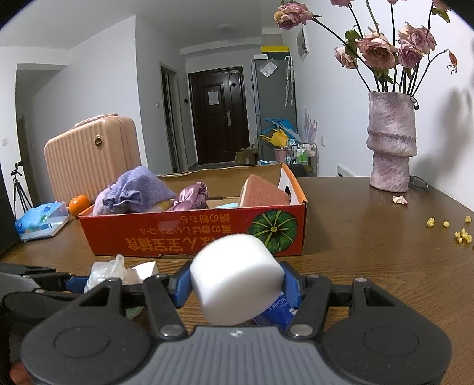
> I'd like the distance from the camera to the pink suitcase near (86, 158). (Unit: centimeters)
about 47.7 cm
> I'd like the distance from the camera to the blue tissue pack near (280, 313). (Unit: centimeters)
about 14.7 cm
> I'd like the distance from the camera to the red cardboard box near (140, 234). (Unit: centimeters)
about 27.1 cm
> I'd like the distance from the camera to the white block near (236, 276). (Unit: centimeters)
about 10.5 cm
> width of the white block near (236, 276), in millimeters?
about 45 mm
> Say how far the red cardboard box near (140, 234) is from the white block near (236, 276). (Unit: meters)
about 0.210 m
